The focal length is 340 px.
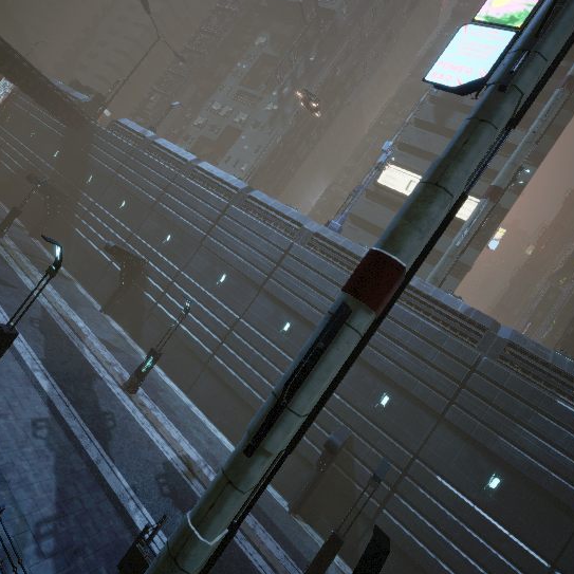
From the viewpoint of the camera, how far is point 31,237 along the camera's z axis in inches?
1128

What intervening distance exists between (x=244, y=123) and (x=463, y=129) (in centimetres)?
4292

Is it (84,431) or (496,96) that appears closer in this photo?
(496,96)

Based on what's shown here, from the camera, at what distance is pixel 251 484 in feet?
22.2

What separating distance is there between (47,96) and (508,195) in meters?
41.4

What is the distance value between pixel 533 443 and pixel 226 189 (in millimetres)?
23182

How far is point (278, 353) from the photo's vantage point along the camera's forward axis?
20.3 meters

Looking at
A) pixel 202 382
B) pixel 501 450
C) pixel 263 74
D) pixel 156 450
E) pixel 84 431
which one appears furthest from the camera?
pixel 263 74

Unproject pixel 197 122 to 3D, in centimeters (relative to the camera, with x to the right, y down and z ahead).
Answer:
(-1313, -2396, 4717)

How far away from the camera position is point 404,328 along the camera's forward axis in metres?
18.9

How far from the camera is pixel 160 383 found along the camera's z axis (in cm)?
2043

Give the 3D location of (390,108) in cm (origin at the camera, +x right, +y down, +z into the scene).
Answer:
(2048, -3582, 6721)

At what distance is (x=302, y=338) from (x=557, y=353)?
41.3ft

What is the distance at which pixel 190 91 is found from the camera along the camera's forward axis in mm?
47906

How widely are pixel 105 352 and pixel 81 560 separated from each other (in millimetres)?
12217

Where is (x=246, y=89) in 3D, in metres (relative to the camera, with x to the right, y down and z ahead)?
(-5.76, -27.87, 45.98)

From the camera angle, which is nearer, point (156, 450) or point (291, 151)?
point (156, 450)

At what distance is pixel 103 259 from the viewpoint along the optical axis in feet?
85.9

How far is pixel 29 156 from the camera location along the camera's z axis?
32852 mm

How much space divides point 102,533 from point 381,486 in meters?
12.6

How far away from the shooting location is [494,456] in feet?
54.2

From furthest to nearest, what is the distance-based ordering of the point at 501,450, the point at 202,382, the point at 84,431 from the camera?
the point at 202,382 → the point at 501,450 → the point at 84,431

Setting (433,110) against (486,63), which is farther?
(433,110)
